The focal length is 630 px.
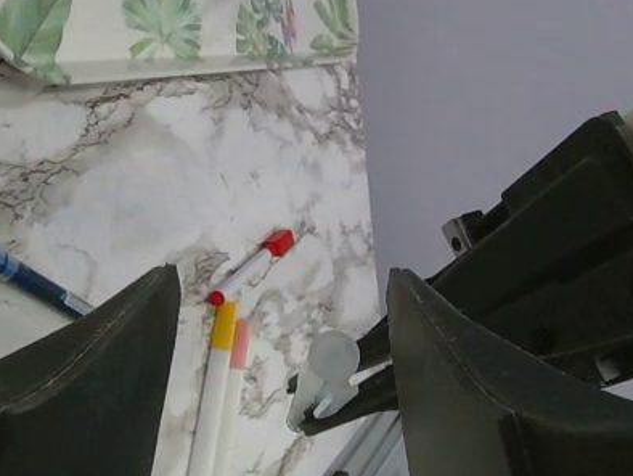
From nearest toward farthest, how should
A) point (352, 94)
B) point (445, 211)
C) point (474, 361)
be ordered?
point (474, 361) < point (352, 94) < point (445, 211)

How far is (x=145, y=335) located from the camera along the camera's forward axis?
4.84 inches

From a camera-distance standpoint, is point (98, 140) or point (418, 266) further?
point (418, 266)

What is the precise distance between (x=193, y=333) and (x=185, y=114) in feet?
0.425

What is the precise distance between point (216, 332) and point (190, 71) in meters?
0.158

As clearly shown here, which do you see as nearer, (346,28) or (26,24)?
(26,24)

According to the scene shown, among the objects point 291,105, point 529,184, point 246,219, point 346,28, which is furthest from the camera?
point 346,28

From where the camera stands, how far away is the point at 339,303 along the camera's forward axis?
0.590 meters

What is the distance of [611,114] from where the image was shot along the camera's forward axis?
18.1 cm

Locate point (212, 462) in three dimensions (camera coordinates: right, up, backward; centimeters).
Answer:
(-6.1, -13.1, -37.3)

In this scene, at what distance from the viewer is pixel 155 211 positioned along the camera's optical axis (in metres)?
0.342

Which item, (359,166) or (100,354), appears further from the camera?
(359,166)

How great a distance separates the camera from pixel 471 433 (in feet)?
0.254

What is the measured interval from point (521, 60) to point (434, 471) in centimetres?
62.0

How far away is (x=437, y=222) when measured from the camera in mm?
708

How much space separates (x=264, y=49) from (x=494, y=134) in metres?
0.315

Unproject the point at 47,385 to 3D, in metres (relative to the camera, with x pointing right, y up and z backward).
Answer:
(-0.035, -0.019, -0.082)

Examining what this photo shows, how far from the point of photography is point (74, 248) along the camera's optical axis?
28.8 cm

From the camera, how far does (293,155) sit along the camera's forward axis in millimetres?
507

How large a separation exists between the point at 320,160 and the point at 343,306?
139 mm

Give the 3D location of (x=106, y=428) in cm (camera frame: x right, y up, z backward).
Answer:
(-3.3, -3.0, -10.1)

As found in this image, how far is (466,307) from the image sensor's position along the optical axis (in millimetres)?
196

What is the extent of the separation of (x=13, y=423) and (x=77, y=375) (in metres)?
0.018
